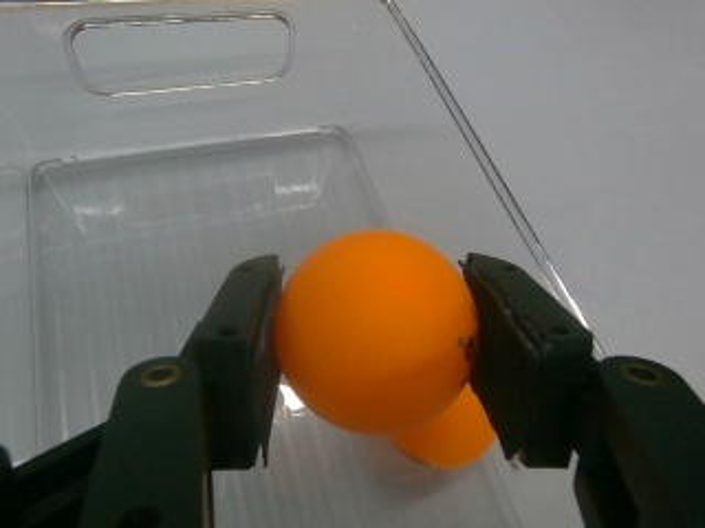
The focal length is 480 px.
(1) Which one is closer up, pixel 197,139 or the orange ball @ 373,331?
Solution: the orange ball @ 373,331
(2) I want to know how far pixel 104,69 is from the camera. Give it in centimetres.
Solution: approximately 24 centimetres
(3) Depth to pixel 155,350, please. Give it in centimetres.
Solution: approximately 18 centimetres
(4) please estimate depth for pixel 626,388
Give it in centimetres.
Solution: approximately 7 centimetres
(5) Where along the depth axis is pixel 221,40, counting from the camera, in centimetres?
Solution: approximately 27 centimetres
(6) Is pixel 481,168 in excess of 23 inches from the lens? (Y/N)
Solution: N
